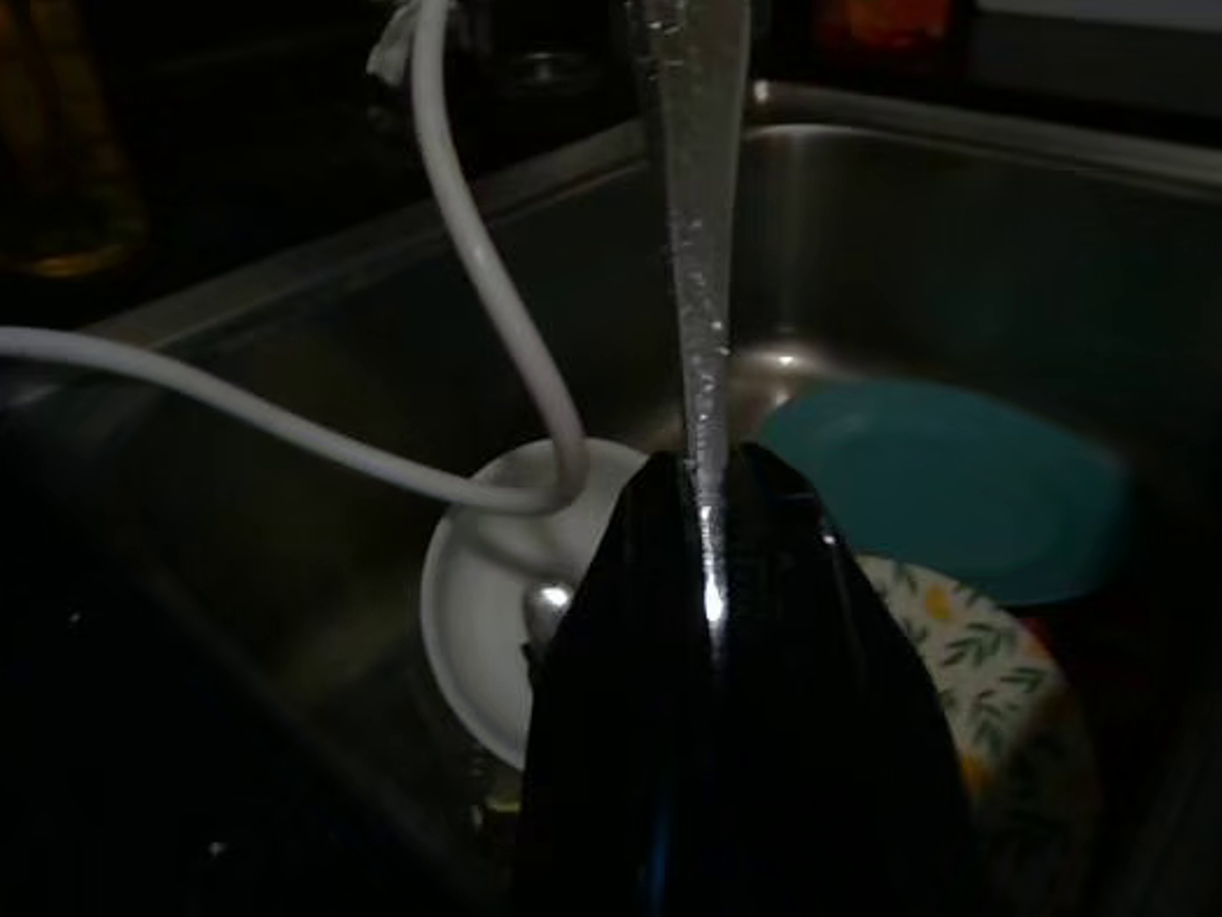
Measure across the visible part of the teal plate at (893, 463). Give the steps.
Real size ~ 19.5 cm
Edge pixels: (767, 418), (1120, 545)
Size in the image = sqrt((1120 - 767)**2 + (545 - 418)**2) = 375 px
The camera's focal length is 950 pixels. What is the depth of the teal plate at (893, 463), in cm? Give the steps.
Depth = focal length * real size / size in the image = 950 * 19.5 / 375 = 49.4 cm
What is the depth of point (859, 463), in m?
0.53
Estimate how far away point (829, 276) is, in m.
0.59
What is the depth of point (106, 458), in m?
0.32
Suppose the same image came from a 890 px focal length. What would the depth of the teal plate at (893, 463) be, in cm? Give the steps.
Depth = focal length * real size / size in the image = 890 * 19.5 / 375 = 46.3 cm
